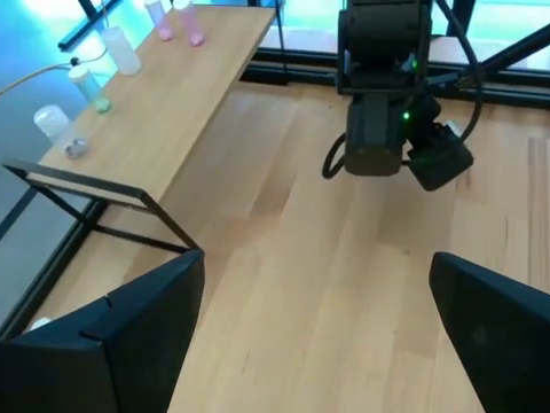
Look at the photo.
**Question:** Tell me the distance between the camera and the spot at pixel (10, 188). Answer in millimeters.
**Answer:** 1935 millimetres

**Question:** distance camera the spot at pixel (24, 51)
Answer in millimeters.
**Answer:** 2711 millimetres

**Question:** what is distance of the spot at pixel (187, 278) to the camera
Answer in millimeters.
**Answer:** 95 millimetres

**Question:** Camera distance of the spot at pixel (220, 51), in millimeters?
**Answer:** 559 millimetres

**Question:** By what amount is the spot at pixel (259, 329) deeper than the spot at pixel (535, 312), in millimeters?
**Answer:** 396 millimetres

